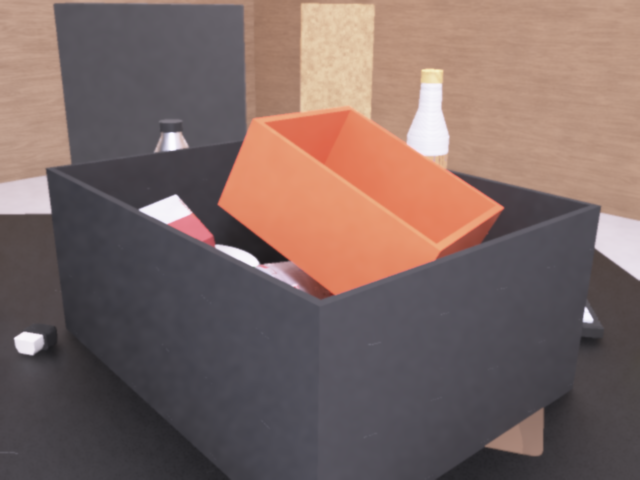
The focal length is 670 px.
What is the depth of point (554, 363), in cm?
56.3
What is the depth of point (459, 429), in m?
0.49
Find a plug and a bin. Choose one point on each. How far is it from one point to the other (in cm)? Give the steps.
Plug: pixel (36, 338), depth ≈ 64.2 cm
Bin: pixel (340, 213), depth ≈ 46.3 cm
Offset across the image ≈ 30.5 cm
Depth offset = 64.2 − 46.3 = 17.9 cm
Distance = √(offset across the image² + depth offset²) = √(30.5² + 17.9²) = 35.4 cm
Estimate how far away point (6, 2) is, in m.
3.37
